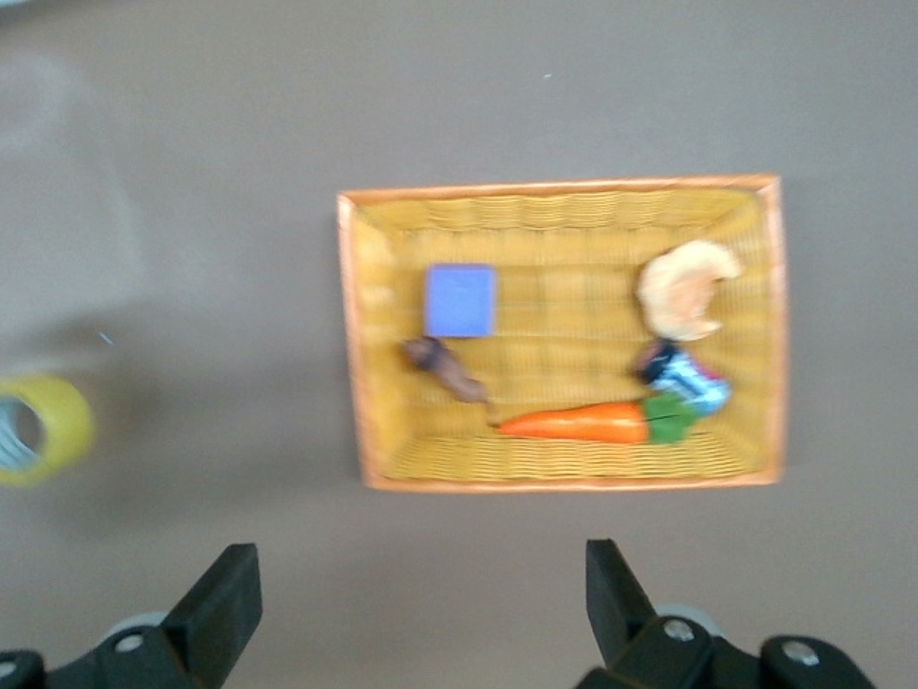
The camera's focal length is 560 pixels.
In this image, the depth of the basket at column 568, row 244 is roughly 556 millimeters.
The lateral and vertical move bringing the gripper in line with the basket is 121 millimeters right and 115 millimeters up.
